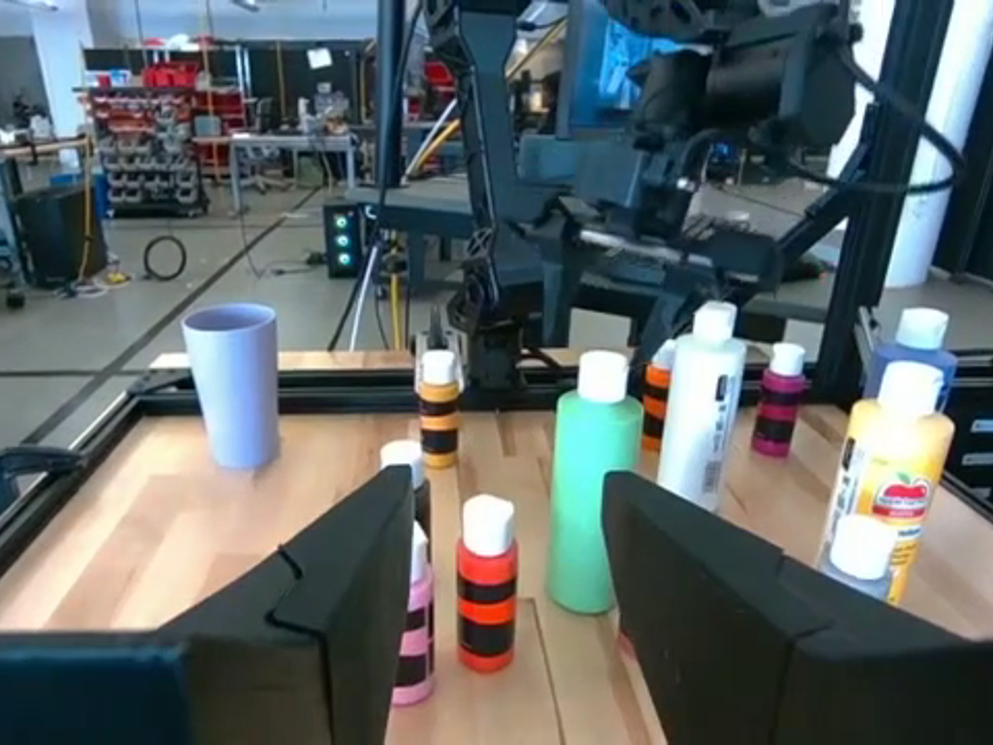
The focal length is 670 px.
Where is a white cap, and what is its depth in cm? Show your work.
Location: (487, 510)
Edges: (488, 495), (488, 555)
Size in the image = 555 - 495 = 60 px
True size: about 3.1 cm
Depth = focal length * true size / size in the image = 670 * 3.1 / 60 = 34.6 cm
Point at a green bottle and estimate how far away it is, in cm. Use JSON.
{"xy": [596, 441], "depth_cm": 38.4}
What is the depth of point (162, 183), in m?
5.280
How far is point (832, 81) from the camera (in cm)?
38.2
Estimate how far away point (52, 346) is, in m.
3.158
